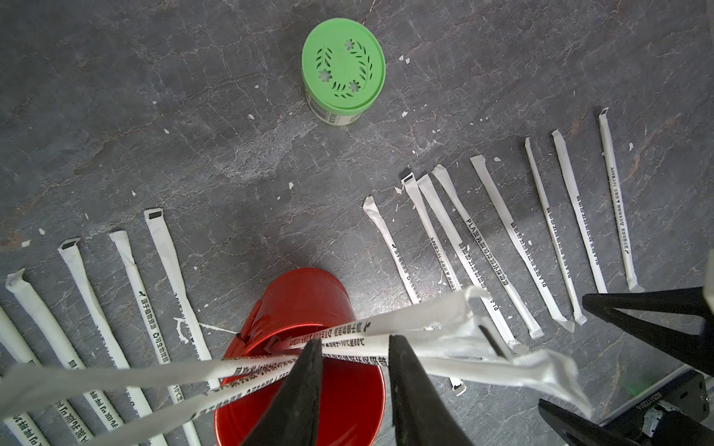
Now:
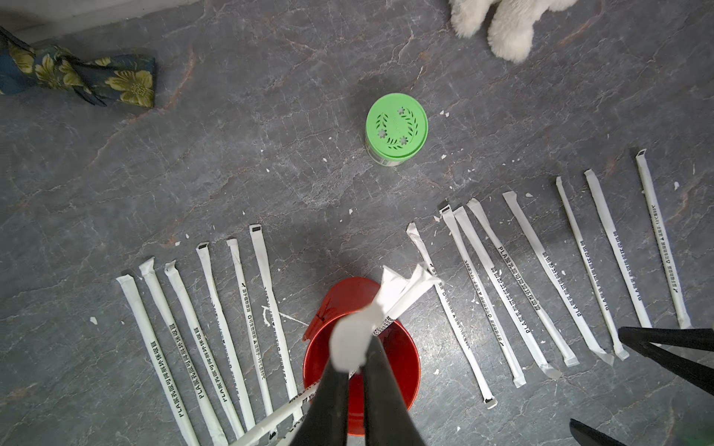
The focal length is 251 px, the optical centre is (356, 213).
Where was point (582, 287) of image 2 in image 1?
[547, 256]
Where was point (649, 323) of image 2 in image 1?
[604, 286]
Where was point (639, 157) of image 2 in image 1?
[602, 117]
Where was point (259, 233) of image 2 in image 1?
[160, 221]
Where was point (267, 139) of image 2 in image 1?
[162, 86]
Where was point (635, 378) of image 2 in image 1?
[590, 340]
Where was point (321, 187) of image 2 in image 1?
[249, 155]
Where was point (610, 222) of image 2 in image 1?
[573, 186]
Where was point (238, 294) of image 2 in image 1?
[136, 307]
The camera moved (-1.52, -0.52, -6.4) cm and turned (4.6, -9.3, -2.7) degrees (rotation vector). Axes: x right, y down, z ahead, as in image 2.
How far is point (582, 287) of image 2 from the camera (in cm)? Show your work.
In image 1: (547, 256)
Lens distortion: small
Corrected for the turn = (547, 256) rotated by (-4.6, 9.3, 2.7) degrees = (623, 297)
Shift in x = 623 − 582 = 41 px
Pixels from centre = 623 − 356 = 267 px
Depth = (focal length × move right − pixels from centre × move ahead) / shift = (251 × (-1.52) − 267 × (-6.4)) / 41 = (-381.52 − (-1708.8)) / 41 = 1327.28 / 41 = 32.4 cm
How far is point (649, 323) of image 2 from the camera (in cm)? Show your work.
In image 1: (604, 286)
Lens distortion: small
Corrected for the turn = (604, 286) rotated by (-4.6, 9.3, 2.7) degrees = (707, 343)
Shift in x = 707 − 649 = 58 px
Pixels from centre = 707 − 356 = 351 px
Depth = (focal length × move right − pixels from centre × move ahead) / shift = (251 × (-1.52) − 351 × (-6.4)) / 58 = (-381.52 − (-2246.4)) / 58 = 1864.88 / 58 = 32.2 cm
